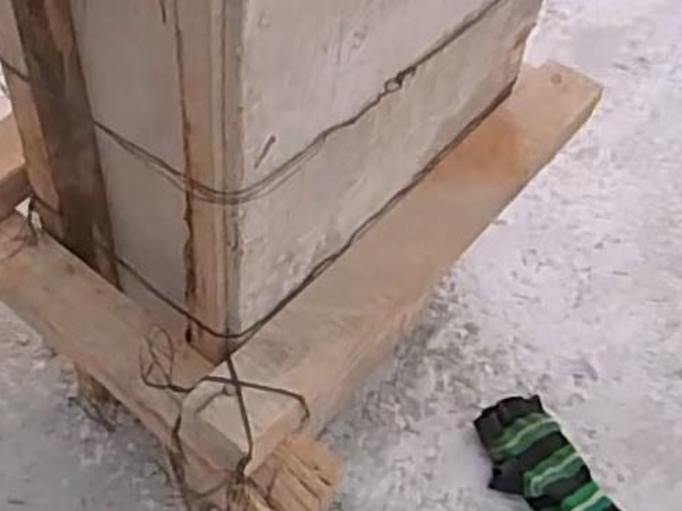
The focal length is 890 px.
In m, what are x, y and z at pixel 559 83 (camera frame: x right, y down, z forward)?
(0.179, -0.142, 0.789)

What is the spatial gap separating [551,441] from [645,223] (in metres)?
0.346

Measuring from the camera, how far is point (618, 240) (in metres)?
1.094

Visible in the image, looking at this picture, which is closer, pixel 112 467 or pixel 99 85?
pixel 99 85

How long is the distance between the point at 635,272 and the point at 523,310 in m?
0.148

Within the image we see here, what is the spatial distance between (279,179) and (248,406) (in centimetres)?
14.8

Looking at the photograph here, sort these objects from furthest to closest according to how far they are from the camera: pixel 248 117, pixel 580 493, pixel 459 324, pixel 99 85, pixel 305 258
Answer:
pixel 459 324 > pixel 580 493 > pixel 305 258 > pixel 99 85 > pixel 248 117

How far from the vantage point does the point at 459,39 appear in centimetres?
60.2

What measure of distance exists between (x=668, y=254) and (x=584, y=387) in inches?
9.01

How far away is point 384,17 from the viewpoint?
0.491 metres

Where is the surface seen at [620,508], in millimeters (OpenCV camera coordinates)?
(253, 234, 847)

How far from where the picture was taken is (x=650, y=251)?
3.574ft

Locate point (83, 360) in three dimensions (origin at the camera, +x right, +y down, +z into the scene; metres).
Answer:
(-0.179, 0.073, 0.602)

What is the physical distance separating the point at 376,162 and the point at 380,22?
125mm

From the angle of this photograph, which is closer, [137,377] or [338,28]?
[338,28]

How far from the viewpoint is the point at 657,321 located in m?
1.024

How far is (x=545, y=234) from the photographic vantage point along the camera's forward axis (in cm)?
108.9

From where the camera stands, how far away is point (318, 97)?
0.481 m

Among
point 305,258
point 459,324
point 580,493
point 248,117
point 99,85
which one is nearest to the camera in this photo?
point 248,117

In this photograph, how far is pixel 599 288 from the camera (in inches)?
41.28

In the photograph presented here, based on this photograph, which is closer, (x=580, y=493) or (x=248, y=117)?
(x=248, y=117)

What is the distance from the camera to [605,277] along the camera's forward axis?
3.473 ft

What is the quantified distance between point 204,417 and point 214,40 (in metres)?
0.239
